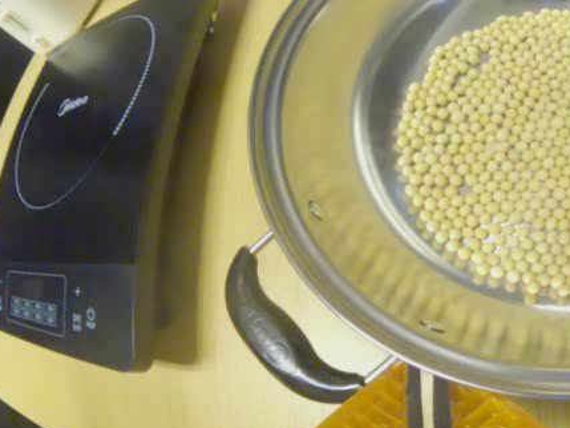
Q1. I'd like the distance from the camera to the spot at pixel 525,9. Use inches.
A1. 7.8in

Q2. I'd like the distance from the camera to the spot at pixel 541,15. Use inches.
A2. 7.6in

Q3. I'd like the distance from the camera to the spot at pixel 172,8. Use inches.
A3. 12.9in

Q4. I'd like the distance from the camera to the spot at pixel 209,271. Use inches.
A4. 11.1in

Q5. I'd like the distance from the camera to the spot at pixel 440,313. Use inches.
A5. 6.4in

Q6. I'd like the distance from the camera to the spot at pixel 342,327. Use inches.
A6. 8.9in

